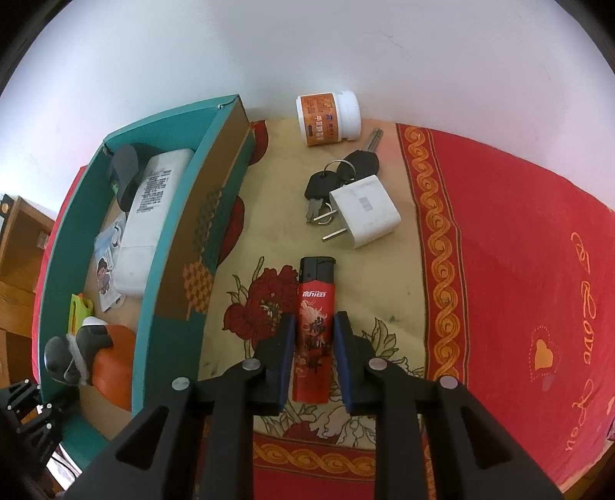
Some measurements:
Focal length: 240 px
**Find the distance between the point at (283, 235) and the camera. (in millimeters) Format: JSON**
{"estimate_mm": 150}

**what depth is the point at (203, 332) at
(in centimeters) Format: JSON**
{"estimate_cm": 13.5}

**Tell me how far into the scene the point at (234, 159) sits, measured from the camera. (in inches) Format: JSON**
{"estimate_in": 5.9}

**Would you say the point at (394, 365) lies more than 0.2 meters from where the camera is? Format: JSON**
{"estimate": false}

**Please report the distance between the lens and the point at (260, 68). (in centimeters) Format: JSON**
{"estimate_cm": 13.7}

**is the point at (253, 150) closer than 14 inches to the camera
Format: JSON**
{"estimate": true}

